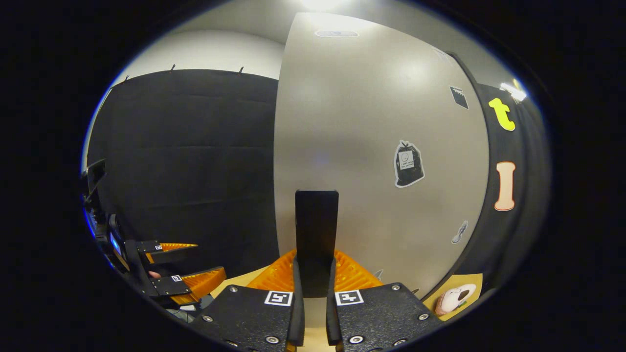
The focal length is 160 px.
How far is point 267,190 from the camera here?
65.8cm

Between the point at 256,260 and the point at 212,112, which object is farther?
the point at 256,260

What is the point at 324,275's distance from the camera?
0.108 meters

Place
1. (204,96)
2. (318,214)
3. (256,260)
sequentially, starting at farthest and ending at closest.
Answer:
1. (256,260)
2. (204,96)
3. (318,214)

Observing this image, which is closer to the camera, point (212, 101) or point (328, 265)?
point (328, 265)

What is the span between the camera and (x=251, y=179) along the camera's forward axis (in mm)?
600

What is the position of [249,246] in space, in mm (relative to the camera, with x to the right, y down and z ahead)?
(-287, 334, 593)

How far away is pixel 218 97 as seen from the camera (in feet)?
1.451

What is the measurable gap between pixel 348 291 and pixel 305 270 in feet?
0.189

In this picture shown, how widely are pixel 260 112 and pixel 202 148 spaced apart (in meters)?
0.304

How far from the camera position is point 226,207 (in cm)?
52.7

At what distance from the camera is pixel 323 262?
0.108 m

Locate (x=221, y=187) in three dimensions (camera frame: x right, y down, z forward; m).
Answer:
(-0.344, 0.031, 0.511)

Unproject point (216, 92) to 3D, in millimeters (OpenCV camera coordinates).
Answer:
(-381, -391, 430)

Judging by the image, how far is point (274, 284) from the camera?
0.233 ft

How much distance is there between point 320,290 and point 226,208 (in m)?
0.541

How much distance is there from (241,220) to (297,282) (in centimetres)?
58.8

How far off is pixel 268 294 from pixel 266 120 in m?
0.696

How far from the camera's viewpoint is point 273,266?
3.79 inches

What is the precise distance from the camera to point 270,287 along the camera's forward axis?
0.067 metres

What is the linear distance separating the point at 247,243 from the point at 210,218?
21.2 centimetres

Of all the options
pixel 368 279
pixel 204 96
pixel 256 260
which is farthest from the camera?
pixel 256 260

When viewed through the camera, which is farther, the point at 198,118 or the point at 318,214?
the point at 198,118
